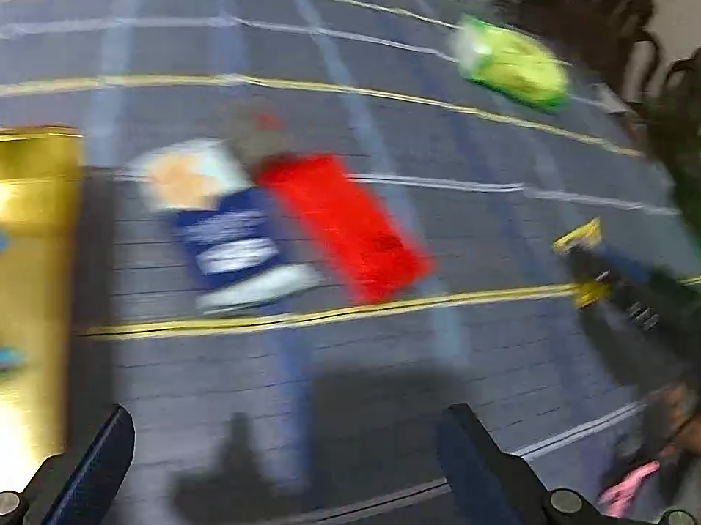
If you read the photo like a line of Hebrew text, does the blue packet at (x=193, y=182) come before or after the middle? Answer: After.
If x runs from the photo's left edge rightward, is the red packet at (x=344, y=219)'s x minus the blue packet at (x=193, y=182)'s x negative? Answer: No.
